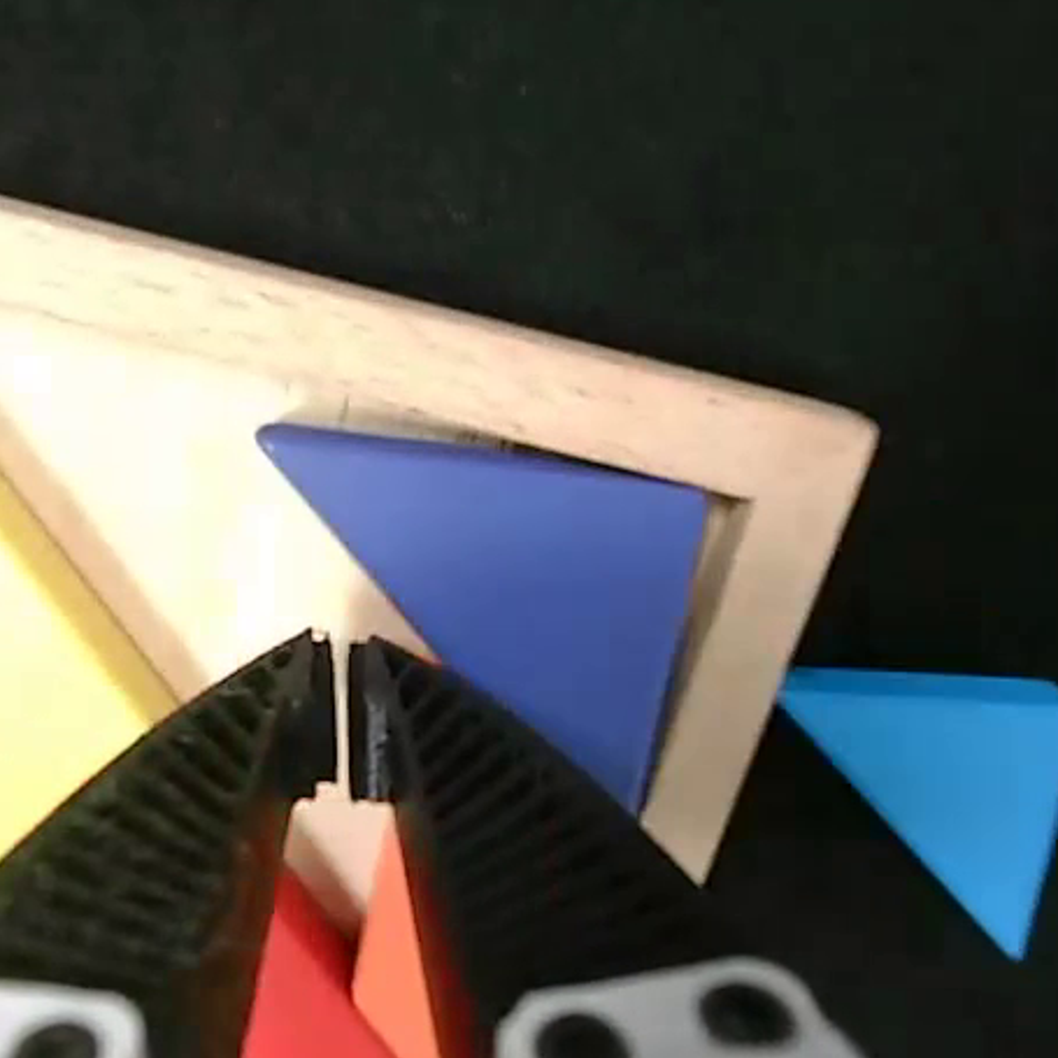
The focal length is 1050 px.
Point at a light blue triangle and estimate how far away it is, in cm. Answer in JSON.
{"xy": [947, 763], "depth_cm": 12.0}
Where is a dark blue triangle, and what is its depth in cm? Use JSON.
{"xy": [540, 587], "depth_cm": 11.5}
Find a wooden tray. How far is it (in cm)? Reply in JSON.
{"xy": [380, 333], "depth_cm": 10.8}
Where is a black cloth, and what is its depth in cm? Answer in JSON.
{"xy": [380, 101], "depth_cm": 10.7}
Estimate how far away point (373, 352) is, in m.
0.11
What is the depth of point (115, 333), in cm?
11.4
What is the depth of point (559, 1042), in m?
0.08
